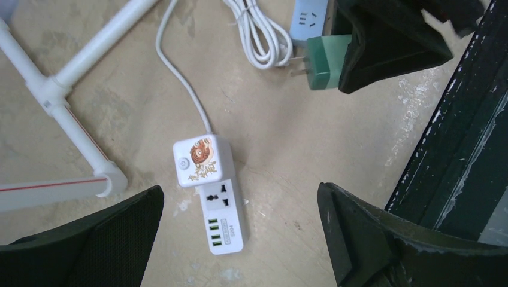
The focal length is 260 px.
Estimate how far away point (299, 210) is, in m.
0.366
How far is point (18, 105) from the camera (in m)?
0.449
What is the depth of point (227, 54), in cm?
39.2
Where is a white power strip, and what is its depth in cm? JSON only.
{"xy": [209, 191], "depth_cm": 35.6}
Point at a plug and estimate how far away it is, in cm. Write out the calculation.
Pixel: (326, 63)
Endpoints: (327, 35), (329, 88)
Size in pixels = √((329 − 327)² + (88 − 35)²) = 53 px
Real size ≈ 4.5 cm
Distance from the camera = focal length × real size / size in pixels = 260 × 4.5 / 53 = 22.1 cm
